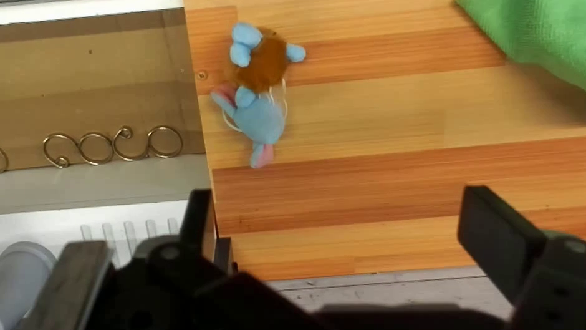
Is the spot at (x=464, y=85) farther from the camera than the spot at (x=111, y=19)? True or false?
false
Give me the depth of the spot at (x=118, y=282).
0.107 m
Looking at this photo, is the point near (x=52, y=79) or the wooden counter near (x=395, y=166) farther from where the picture was taken?
the point near (x=52, y=79)
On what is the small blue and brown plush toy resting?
On the striped wooden surface.
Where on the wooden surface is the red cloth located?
The cloth is green, at the upper right.
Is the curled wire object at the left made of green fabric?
No, it appears to be made of shiny metal wire.
